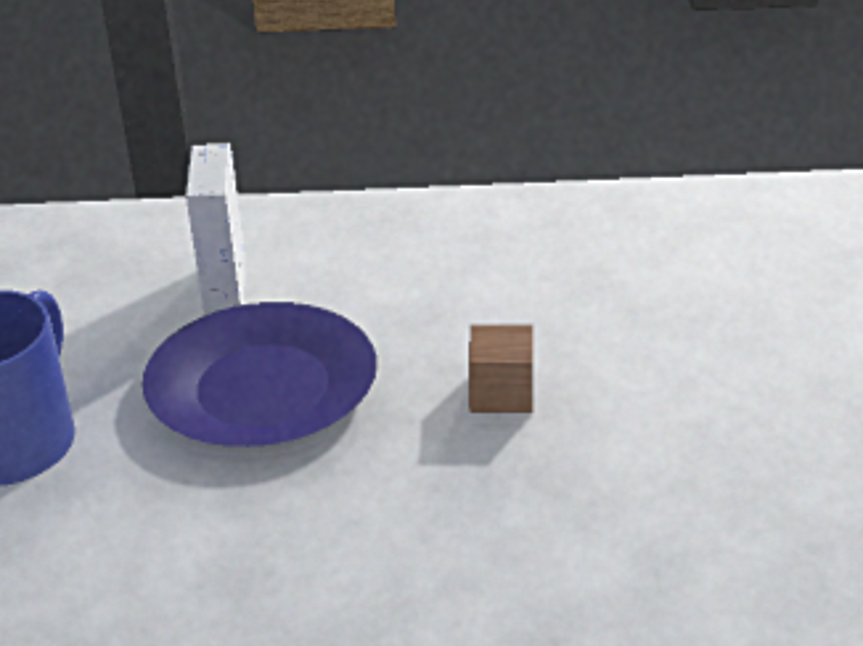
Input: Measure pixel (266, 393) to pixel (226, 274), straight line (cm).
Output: About 11 centimetres.
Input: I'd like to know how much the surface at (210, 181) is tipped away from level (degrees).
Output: About 1°.
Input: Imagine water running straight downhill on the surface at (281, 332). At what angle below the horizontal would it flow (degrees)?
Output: About 22°.
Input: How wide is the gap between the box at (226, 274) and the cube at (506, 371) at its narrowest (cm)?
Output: About 19 centimetres.
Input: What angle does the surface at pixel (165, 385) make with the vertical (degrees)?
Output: About 70°.
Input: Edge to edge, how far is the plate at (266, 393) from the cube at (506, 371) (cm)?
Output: About 7 centimetres.
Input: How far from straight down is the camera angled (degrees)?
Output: About 54°.
